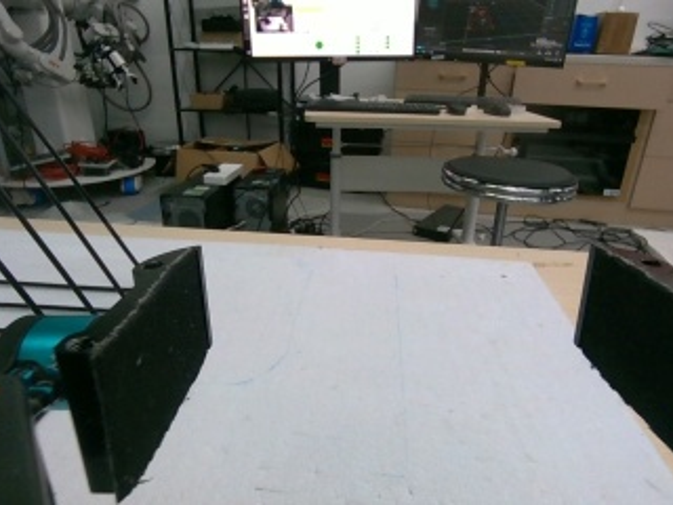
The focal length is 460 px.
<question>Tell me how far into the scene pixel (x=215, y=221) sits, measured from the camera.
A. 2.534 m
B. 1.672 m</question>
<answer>B</answer>
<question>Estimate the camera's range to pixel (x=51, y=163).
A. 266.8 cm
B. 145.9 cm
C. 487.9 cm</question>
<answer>A</answer>
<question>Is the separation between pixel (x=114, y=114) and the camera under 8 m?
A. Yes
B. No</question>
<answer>A</answer>
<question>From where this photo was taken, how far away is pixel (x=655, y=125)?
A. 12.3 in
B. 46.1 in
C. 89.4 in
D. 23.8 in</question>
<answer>C</answer>
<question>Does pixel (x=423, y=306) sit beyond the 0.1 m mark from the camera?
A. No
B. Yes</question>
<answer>B</answer>
